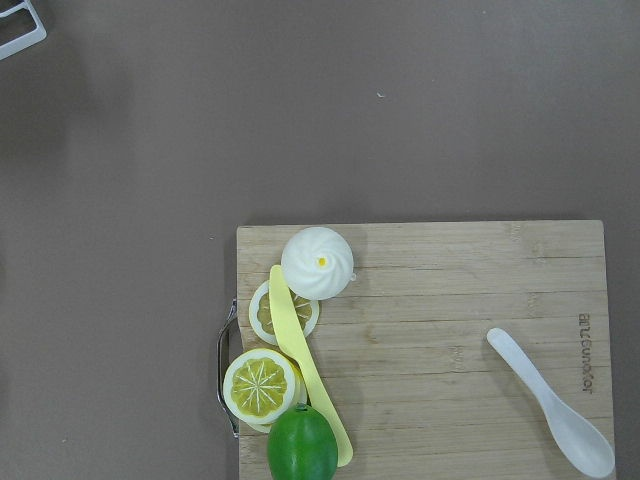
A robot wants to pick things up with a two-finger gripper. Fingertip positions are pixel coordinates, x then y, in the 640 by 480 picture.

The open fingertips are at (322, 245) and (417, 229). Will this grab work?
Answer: No

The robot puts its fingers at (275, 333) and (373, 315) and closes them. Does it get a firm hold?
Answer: No

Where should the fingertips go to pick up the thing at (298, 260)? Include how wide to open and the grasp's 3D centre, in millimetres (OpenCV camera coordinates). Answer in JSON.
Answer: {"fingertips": [[300, 218], [332, 309]], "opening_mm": 81, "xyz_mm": [-3, 18, 394]}

